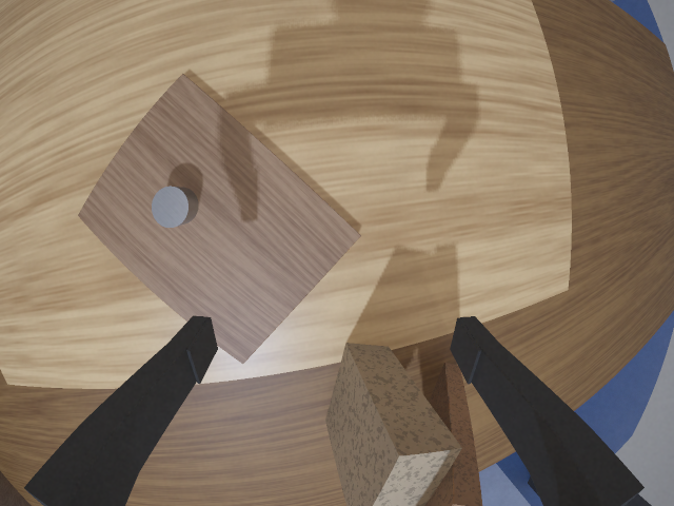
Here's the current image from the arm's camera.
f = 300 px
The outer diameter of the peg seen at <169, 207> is 0.024 m.
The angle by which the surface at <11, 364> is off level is 0°.
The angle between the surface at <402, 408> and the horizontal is 90°.
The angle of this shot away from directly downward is 15°.
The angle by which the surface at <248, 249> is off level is 0°.
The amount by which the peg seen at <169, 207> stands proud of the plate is 0.021 m.
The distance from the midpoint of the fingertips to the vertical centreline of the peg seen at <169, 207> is 0.098 m.
